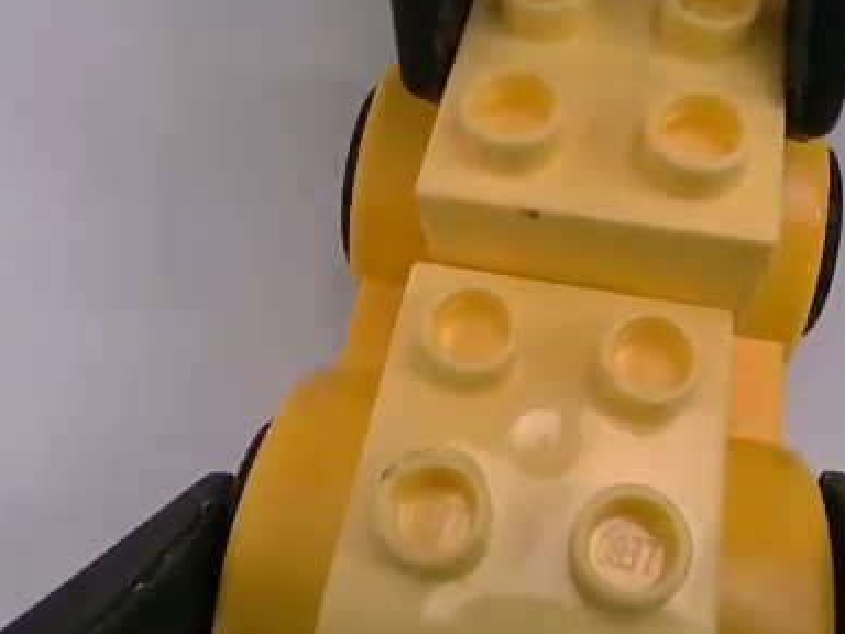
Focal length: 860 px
**Exercise: find the lateral displacement from the fingertips to the wheeled orange chassis seen at (304, 580). Roughly is fine.**
Left by 19 mm

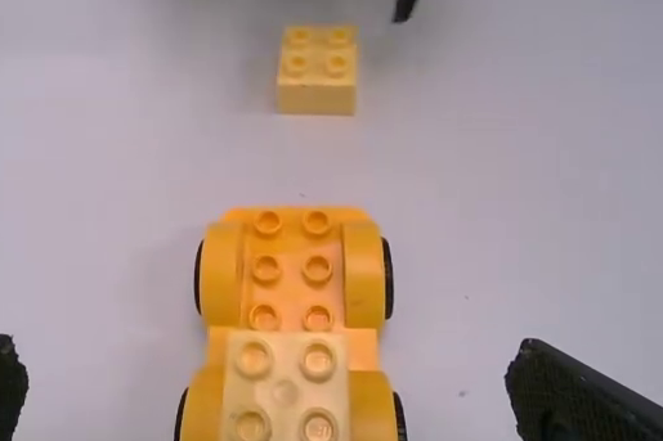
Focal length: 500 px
**Exercise: find the lateral displacement from the fingertips to the light yellow block seen at (285, 396). Roughly is fine.**
Right by 5 mm

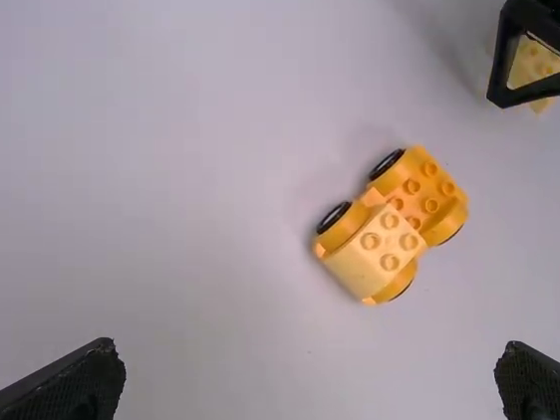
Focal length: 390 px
**Exercise: find the lateral displacement from the fingertips to the paler block seen at (377, 252).
[1] right by 38 mm
[2] left by 38 mm**
1

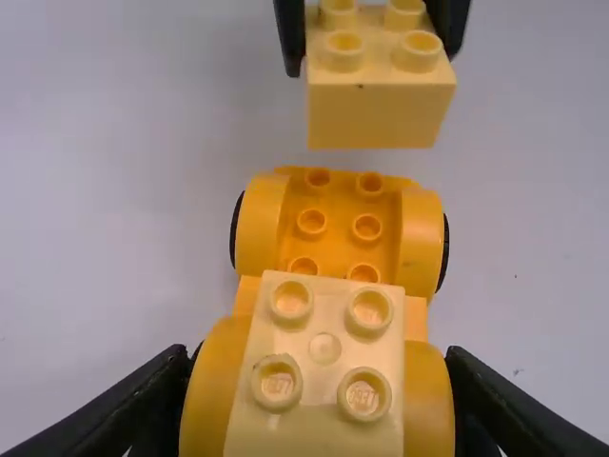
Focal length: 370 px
**Exercise: find the lateral displacement from the fingertips to the block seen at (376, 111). Roughly is fine.**
Right by 14 mm

